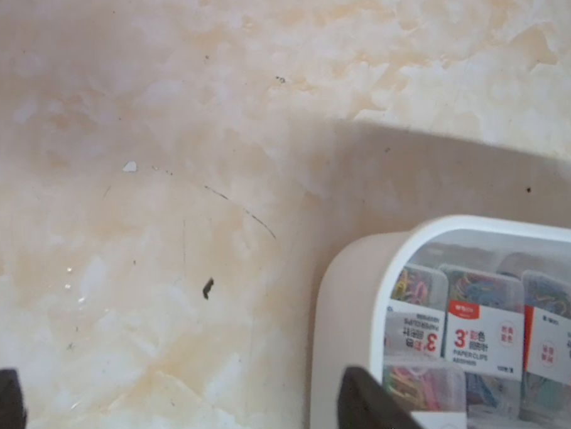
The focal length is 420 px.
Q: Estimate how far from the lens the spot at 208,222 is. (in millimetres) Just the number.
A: 222
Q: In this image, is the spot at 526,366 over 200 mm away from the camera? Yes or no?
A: Yes
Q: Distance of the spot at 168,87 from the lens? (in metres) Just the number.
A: 0.212
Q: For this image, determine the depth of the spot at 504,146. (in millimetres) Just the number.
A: 320
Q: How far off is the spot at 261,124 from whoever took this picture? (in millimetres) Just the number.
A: 237
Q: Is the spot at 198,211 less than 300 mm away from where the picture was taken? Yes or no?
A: Yes
